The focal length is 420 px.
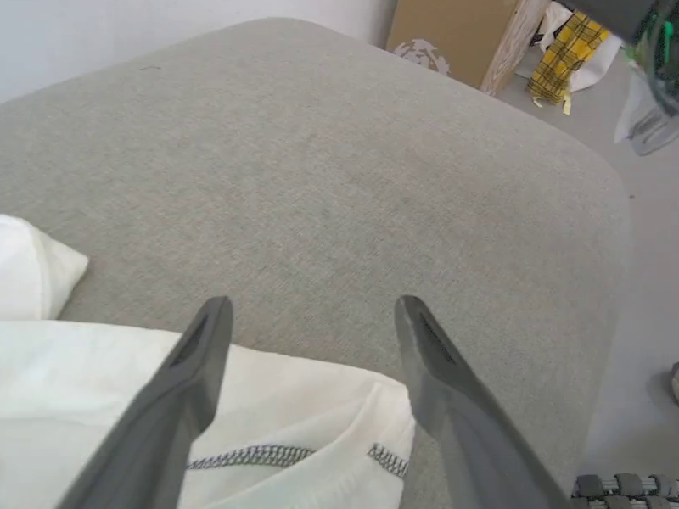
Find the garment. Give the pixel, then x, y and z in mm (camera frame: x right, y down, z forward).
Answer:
[1,377], at (-137, 50, 161)

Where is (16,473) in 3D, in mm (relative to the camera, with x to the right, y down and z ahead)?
(-118, 80, 146)

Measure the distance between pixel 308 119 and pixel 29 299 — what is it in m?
0.253

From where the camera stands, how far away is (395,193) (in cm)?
31.2

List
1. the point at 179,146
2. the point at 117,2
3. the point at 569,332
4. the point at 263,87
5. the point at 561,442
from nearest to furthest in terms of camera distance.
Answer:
1. the point at 561,442
2. the point at 569,332
3. the point at 179,146
4. the point at 263,87
5. the point at 117,2

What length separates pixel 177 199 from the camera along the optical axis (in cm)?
26.5

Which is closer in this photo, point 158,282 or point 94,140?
point 158,282

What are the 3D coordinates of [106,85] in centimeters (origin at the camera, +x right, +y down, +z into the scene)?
(-20.8, -15.1, 36.1)

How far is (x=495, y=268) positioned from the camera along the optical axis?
276 mm

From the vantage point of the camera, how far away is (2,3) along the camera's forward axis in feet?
1.289

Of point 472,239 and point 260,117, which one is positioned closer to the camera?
point 472,239

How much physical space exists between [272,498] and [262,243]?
0.145 m

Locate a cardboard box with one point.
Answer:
(458, 4)

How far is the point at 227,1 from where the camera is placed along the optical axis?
24.65 inches

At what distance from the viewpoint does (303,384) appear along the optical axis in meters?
0.184

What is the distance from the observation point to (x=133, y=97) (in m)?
0.348

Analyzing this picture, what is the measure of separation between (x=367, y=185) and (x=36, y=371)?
0.229 m

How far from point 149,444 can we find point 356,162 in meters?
0.290

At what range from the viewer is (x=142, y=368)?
0.179 m
